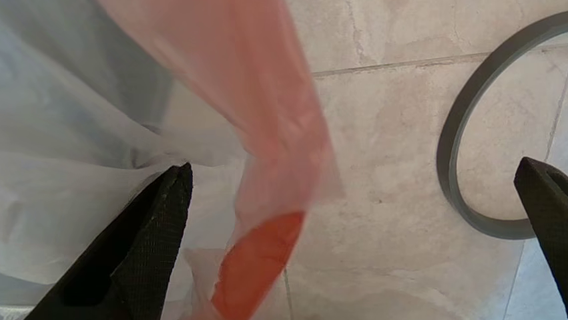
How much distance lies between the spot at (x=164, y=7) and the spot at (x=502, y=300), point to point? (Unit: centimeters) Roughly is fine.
58

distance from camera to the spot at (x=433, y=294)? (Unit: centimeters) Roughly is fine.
55

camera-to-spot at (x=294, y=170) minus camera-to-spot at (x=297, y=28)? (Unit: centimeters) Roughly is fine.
6

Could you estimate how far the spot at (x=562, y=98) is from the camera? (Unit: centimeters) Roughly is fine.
45

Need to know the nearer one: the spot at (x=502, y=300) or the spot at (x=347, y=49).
spot at (x=347, y=49)

